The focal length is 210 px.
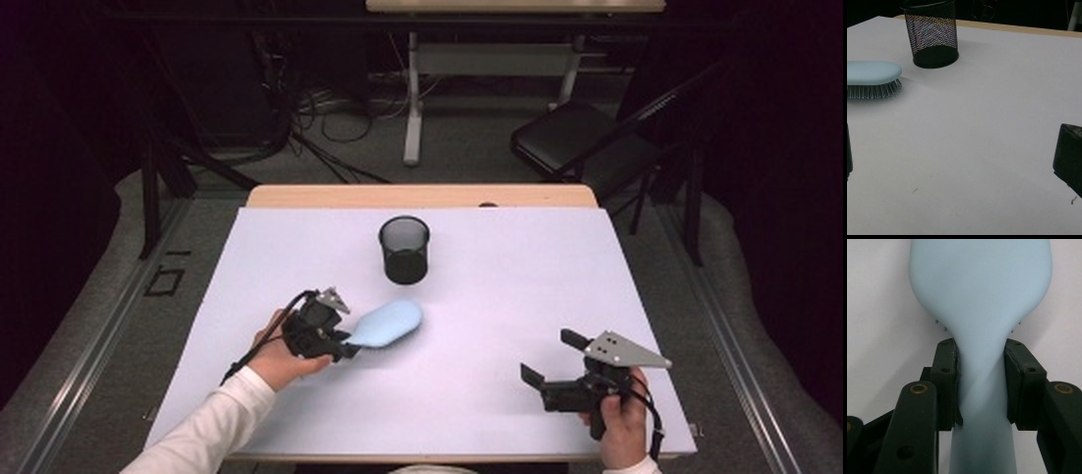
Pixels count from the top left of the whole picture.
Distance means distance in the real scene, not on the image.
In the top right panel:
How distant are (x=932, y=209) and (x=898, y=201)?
3.1 centimetres

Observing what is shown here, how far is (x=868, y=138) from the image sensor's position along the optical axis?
23.4 cm

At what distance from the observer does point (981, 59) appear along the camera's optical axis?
1.207 ft

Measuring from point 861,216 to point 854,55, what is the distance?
1.191ft

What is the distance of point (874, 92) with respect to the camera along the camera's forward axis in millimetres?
294

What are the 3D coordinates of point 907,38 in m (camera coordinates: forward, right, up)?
(0.470, -0.131, 0.180)

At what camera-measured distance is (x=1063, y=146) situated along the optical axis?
0.298 feet

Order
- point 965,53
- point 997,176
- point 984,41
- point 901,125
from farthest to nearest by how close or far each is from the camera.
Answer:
point 984,41, point 965,53, point 901,125, point 997,176

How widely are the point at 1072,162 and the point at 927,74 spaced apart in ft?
0.93

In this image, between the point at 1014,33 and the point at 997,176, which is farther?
the point at 1014,33

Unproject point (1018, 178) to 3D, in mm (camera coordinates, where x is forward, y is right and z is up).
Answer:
(193, 46, -53)

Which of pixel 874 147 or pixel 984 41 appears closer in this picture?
pixel 874 147

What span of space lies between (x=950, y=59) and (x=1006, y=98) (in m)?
0.13

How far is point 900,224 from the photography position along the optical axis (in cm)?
16.1

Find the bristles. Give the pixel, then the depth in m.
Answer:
(862, 90), 0.293 m

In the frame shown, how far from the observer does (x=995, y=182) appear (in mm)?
190

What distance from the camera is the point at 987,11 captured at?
1865mm

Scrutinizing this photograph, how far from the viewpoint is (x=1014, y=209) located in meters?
0.17
